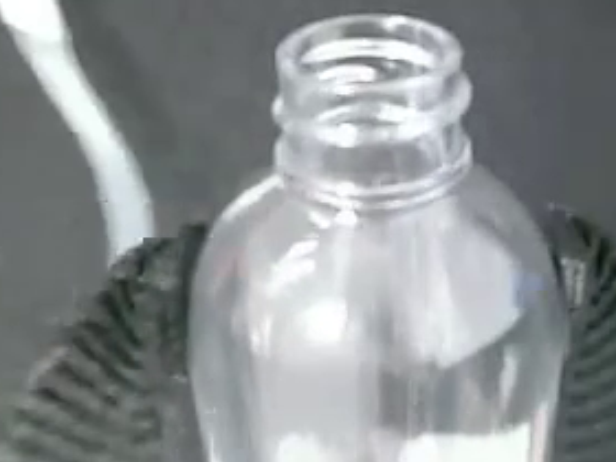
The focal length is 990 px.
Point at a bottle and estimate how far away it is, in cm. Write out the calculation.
Position in the image: (377, 317)
Opposite edges: (192, 337), (564, 337)
Apparent size = 564 - 192 = 372 px
Actual size: about 4.2 cm
Depth = focal length * actual size / apparent size = 990 * 4.2 / 372 = 11.2 cm
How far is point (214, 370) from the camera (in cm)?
11.0
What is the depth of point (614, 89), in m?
0.206
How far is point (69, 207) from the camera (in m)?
0.206
